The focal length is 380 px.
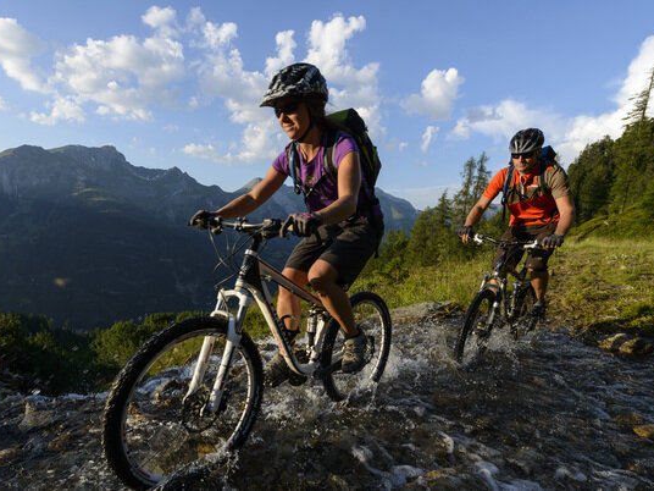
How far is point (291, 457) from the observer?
9.75ft

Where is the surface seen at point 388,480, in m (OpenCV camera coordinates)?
(0.44, 1.71, 2.78)

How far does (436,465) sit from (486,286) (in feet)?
10.2

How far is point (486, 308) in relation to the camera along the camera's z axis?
565cm

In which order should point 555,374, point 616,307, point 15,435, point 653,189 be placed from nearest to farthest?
point 15,435, point 555,374, point 616,307, point 653,189

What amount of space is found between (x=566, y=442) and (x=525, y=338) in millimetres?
3426

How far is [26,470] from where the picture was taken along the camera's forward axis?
2746 millimetres

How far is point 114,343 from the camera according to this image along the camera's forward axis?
2366 centimetres

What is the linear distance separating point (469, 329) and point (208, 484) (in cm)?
381

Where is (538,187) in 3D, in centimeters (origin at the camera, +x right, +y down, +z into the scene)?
(318, -88, 584)

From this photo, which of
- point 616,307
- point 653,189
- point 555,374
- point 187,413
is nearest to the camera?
point 187,413

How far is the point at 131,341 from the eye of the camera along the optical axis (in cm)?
2346

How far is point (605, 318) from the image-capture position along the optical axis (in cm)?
764

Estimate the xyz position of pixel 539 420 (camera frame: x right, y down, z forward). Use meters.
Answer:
(2.07, 1.71, 3.78)

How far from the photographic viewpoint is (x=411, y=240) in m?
59.5

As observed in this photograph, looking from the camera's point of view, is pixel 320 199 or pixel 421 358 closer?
pixel 320 199

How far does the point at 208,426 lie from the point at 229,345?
0.67m

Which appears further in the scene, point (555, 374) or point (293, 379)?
point (555, 374)

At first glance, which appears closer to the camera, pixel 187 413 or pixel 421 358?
pixel 187 413

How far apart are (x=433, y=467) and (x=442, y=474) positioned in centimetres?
11

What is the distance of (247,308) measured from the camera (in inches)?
115

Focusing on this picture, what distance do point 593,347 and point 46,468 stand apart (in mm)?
7426

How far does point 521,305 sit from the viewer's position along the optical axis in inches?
244
